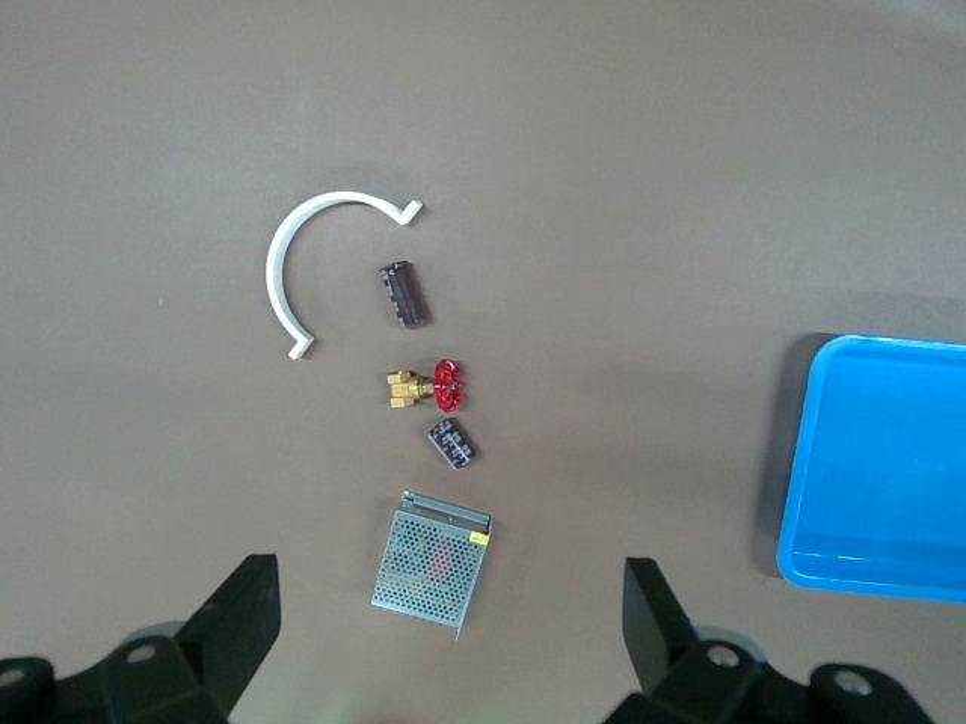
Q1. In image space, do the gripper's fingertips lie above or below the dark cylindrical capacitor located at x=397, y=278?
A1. The gripper's fingertips appear below the dark cylindrical capacitor located at x=397, y=278 in the image.

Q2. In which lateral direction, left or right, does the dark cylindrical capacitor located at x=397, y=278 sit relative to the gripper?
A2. It's left for the dark cylindrical capacitor located at x=397, y=278.

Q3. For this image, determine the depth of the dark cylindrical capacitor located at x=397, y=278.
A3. Approximately 0.568 m.

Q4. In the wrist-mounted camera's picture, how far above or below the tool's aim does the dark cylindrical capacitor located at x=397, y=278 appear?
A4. It's 0.114 m up.

